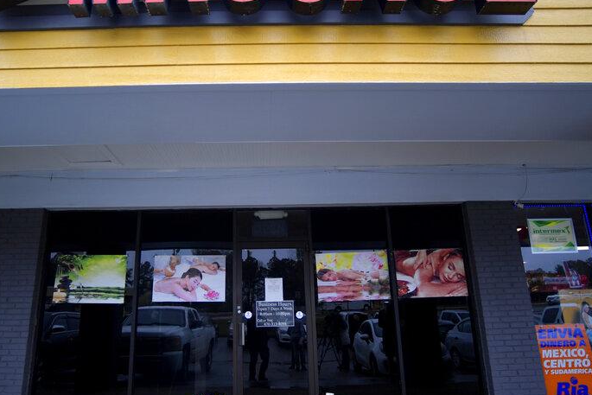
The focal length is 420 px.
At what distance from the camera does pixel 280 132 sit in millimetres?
4003

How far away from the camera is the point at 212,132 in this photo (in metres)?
3.93

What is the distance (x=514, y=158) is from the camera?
18.1ft

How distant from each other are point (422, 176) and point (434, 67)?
2668mm

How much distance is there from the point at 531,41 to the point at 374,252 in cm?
342

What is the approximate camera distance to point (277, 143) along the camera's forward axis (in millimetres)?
4635

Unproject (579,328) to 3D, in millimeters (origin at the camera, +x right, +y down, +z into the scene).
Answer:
(3895, 1806, 6019)

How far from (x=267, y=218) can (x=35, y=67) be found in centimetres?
351

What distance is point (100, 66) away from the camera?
125 inches

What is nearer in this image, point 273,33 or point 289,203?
point 273,33

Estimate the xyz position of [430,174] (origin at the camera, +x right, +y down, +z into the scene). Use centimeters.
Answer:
(182, -32, 581)

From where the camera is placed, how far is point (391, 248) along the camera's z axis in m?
6.06

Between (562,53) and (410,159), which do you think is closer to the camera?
(562,53)

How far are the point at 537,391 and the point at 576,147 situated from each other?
3.14 meters

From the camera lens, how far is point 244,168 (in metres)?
5.51

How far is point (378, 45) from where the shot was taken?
3.33m

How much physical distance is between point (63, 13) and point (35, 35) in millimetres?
274

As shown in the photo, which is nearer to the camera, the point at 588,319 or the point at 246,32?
the point at 246,32

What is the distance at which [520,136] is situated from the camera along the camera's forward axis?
14.2ft

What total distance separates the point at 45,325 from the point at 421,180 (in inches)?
215

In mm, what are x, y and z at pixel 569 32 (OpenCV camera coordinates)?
(2178, -1322, 3449)
